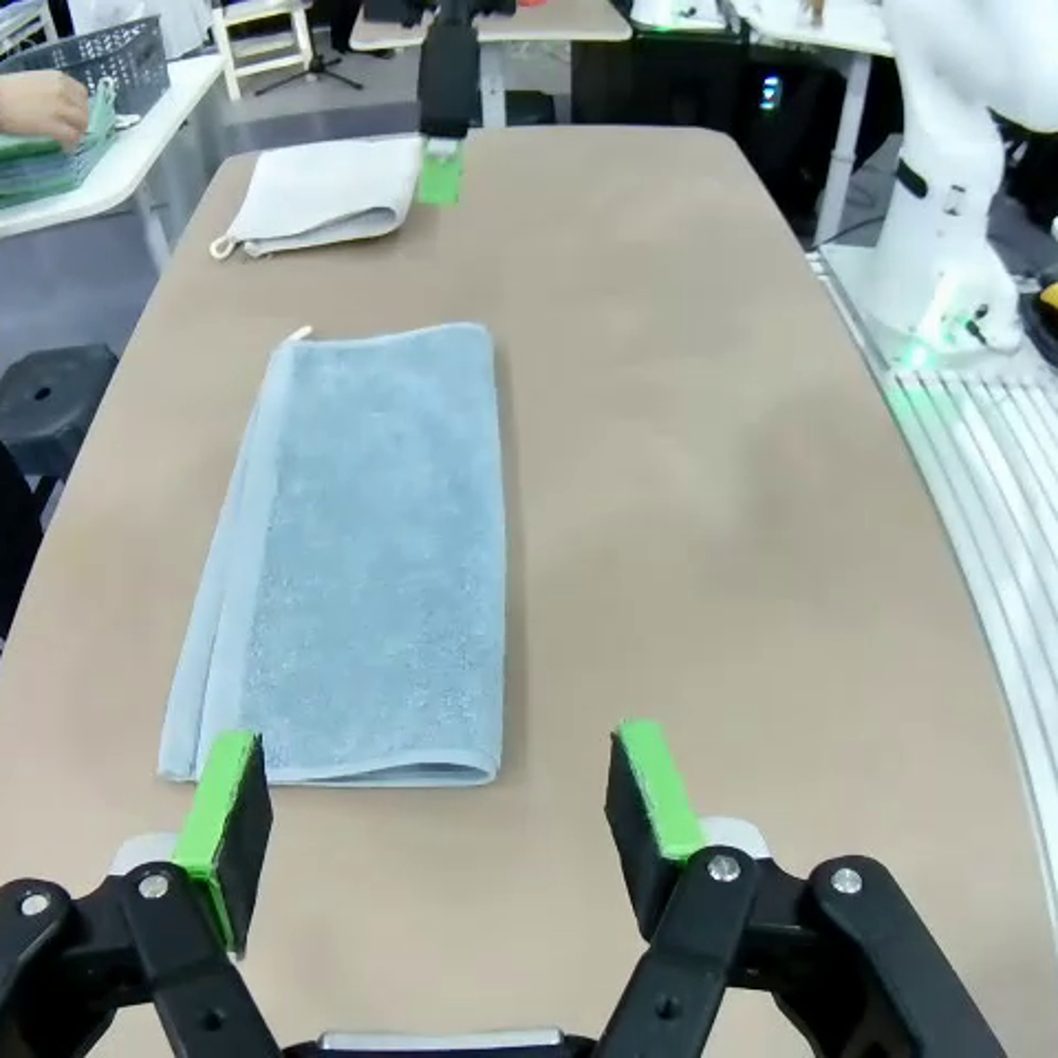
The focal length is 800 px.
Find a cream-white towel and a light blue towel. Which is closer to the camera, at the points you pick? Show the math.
Cream-white towel: pixel (320, 201), depth ~ 71.8 cm
Light blue towel: pixel (366, 541), depth ~ 47.6 cm
Compare the depths: 47.6 < 71.8
Closer: light blue towel
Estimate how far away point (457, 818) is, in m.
0.368
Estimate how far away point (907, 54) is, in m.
0.576
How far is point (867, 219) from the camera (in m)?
2.220
